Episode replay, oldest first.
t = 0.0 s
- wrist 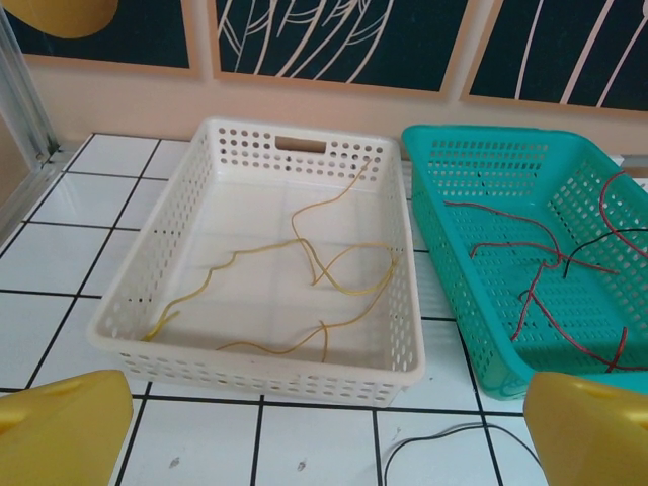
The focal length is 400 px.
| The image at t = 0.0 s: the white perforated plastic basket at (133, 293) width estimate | 25.1 cm. |
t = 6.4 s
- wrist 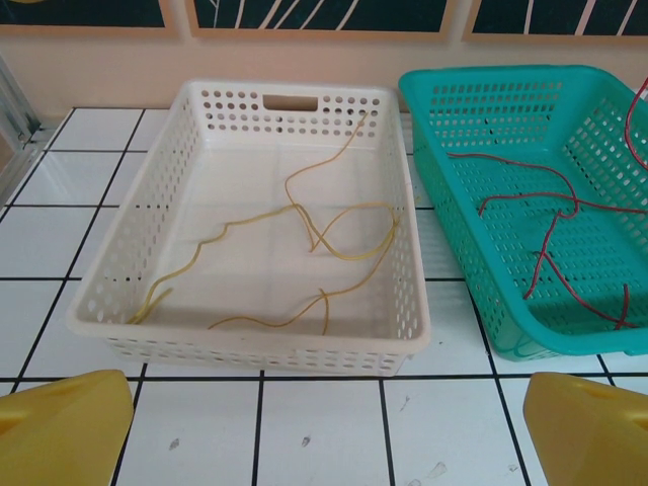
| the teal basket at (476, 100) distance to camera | 48.5 cm. |
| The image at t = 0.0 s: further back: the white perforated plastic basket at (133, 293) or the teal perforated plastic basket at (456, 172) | The teal perforated plastic basket. |
